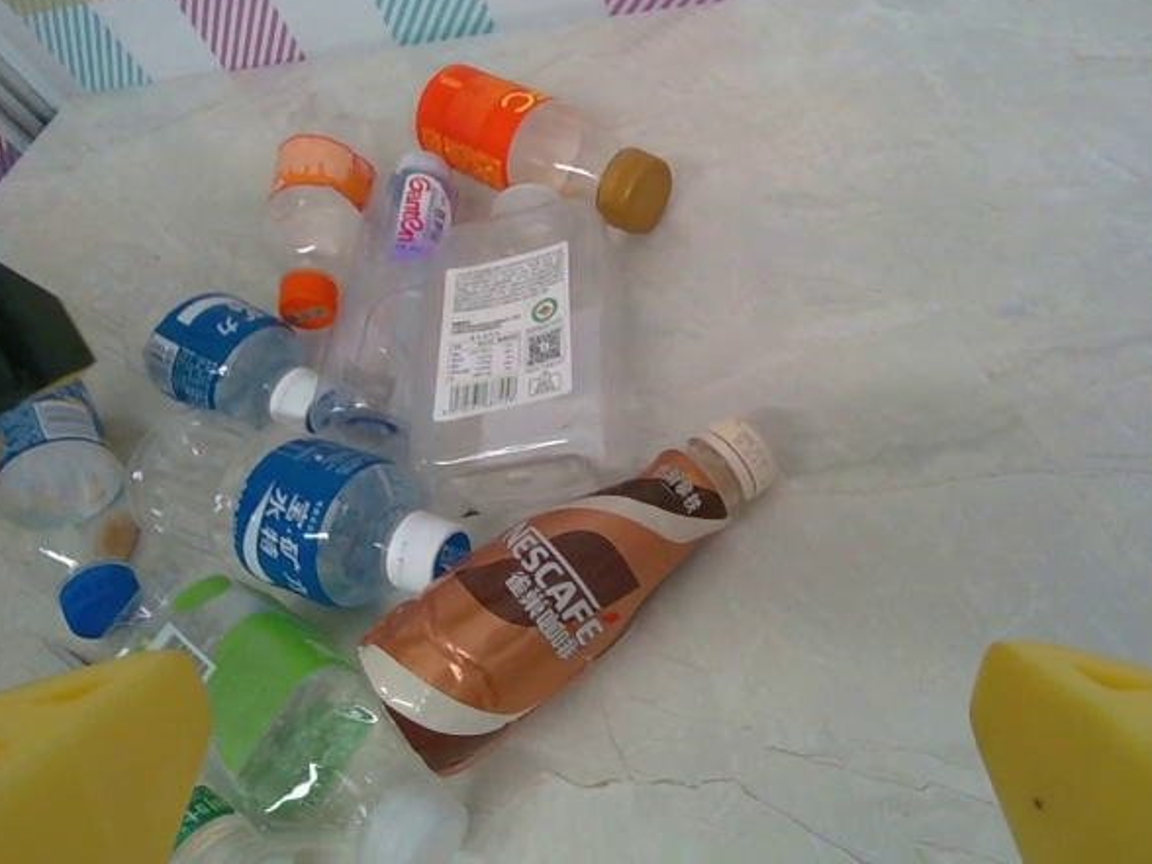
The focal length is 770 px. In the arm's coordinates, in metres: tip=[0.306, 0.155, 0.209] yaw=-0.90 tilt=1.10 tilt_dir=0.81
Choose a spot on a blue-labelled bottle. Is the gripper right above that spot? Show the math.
Blue-labelled bottle: pixel (320, 512)
Where the gripper would land: (753, 847)
Gap right in the picture ~ -0.141 m
Gap up in the picture ~ 0.110 m
Picture right, in the arm's axes = (cos(yaw), sin(yaw)) = (cos(-0.90), sin(-0.90)) = (0.622, -0.783)
Picture up, in the arm's axes = (-sin(yaw), cos(yaw)) = (0.783, 0.622)
Move = gap right * picture right + gap up * picture up = -0.141 * (0.622, -0.783) + 0.110 * (0.783, 0.622) = (-0.002, 0.179) m
New position = tip + move = (0.306, 0.155) + (-0.002, 0.179) = (0.304, 0.334) m
Distance to move = sqrt((-0.002)**2 + 0.179**2) = 0.179 m
Lined up (within 0.02 m)? 0.179 >= 0.02, so no
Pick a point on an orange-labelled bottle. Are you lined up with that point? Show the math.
Orange-labelled bottle: pixel (506, 130)
Where the gripper would land: (753, 847)
Gap right in the picture ~ -0.077 m
Gap up in the picture ~ 0.321 m
Picture right, in the arm's axes = (cos(yaw), sin(yaw)) = (cos(-0.90), sin(-0.90)) = (0.622, -0.783)
Picture up, in the arm's axes = (-sin(yaw), cos(yaw)) = (0.783, 0.622)
Move = gap right * picture right + gap up * picture up = -0.077 * (0.622, -0.783) + 0.321 * (0.783, 0.622) = (0.203, 0.260) m
New position = tip + move = (0.306, 0.155) + (0.203, 0.260) = (0.509, 0.415) m
Distance to move = sqrt(0.203**2 + 0.260**2) = 0.330 m
Lined up (within 0.02 m)? 0.330 >= 0.02, so no
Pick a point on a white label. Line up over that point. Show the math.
White label: pixel (502, 336)
Where the gripper would land: (753, 847)
Gap right in the picture ~ -0.075 m
Gap up in the picture ~ 0.189 m
Picture right, in the arm's axes = (cos(yaw), sin(yaw)) = (cos(-0.90), sin(-0.90)) = (0.622, -0.783)
Picture up, in the arm's axes = (-sin(yaw), cos(yaw)) = (0.783, 0.622)
Move = gap right * picture right + gap up * picture up = -0.075 * (0.622, -0.783) + 0.189 * (0.783, 0.622) = (0.101, 0.176) m
New position = tip + move = (0.306, 0.155) + (0.101, 0.176) = (0.407, 0.331) m
Distance to move = sqrt(0.101**2 + 0.176**2) = 0.203 m
Already lined up (within 0.02 m)? 0.203 >= 0.02, so no
